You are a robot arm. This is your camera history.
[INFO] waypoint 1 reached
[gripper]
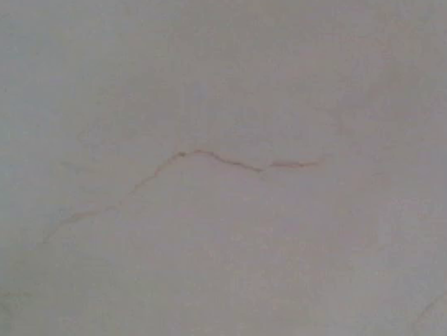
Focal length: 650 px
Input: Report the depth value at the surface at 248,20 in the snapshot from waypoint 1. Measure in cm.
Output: 28.7
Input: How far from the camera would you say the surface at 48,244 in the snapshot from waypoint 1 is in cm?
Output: 24.1
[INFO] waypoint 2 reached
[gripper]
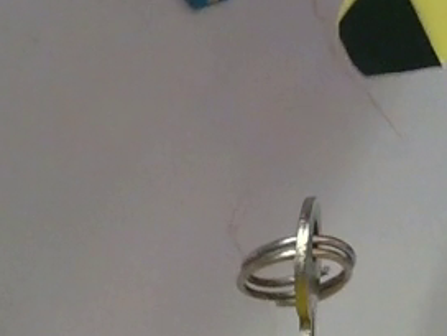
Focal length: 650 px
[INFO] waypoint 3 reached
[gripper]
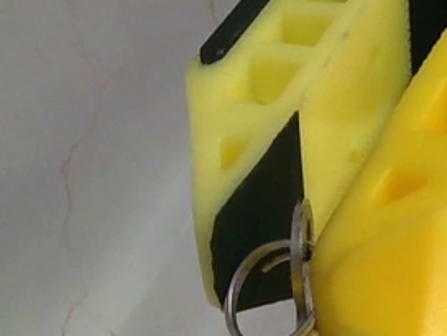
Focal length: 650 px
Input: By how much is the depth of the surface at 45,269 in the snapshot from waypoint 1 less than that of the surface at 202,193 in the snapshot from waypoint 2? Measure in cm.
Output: 4.6
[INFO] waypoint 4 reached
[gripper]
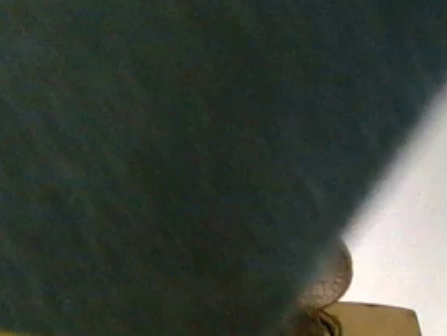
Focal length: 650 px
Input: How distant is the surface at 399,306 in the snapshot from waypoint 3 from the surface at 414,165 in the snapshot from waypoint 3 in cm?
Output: 1.6
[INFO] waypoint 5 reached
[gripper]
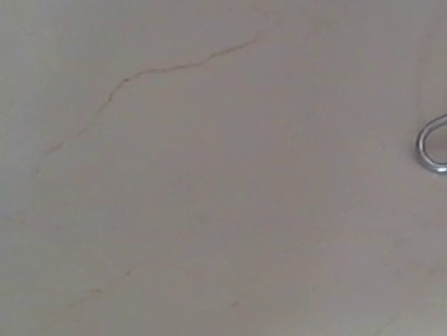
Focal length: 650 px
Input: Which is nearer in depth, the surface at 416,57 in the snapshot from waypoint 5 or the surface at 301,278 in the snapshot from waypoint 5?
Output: surface at 301,278 in the snapshot from waypoint 5
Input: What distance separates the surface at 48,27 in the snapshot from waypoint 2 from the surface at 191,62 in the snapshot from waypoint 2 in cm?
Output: 6.9
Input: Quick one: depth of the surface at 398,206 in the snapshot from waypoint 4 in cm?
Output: 16.6
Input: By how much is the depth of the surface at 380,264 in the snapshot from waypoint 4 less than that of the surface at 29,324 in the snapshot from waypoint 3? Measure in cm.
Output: 4.9
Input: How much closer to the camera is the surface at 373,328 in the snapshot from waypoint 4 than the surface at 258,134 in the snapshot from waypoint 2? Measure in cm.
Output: 22.1
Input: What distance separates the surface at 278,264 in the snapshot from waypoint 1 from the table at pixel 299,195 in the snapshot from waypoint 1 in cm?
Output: 3.3
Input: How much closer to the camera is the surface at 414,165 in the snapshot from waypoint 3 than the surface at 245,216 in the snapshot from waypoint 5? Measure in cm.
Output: 19.4
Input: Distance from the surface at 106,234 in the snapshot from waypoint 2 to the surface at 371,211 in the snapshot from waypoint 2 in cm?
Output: 11.8
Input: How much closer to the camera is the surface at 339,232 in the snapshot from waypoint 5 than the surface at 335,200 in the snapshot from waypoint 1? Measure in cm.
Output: 4.4
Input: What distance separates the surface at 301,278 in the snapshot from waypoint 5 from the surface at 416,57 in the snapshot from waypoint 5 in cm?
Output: 14.6
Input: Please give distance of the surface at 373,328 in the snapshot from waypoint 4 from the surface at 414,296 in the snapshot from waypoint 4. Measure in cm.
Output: 8.7
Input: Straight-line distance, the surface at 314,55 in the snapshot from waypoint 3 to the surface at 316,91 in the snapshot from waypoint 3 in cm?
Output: 0.7
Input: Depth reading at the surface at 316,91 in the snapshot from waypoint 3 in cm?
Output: 9.1
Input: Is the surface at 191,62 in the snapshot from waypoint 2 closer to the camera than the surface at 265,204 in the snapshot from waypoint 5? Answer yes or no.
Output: no
